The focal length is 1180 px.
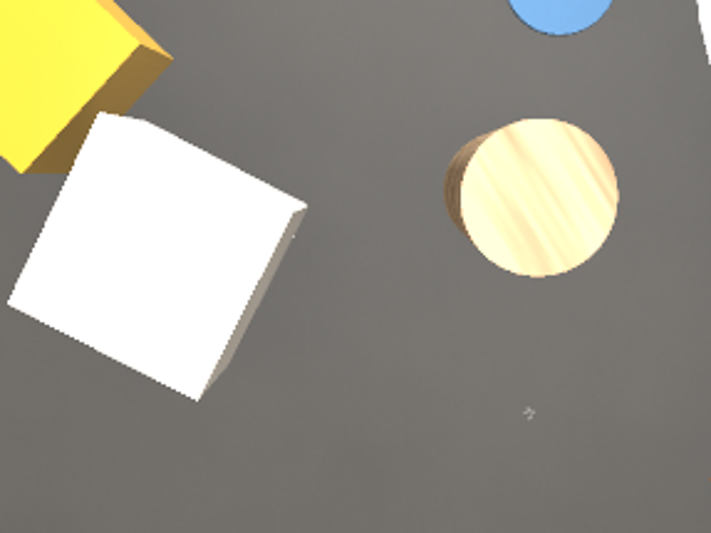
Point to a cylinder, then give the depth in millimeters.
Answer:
[533,197], 184 millimeters

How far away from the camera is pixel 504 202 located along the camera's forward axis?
184 mm

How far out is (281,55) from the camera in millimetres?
255

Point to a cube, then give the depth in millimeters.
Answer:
(157, 254), 219 millimeters

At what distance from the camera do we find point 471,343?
25.9 centimetres

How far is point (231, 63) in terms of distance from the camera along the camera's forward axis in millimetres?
256

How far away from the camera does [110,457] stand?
0.264 metres

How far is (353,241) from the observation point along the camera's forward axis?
0.258 m
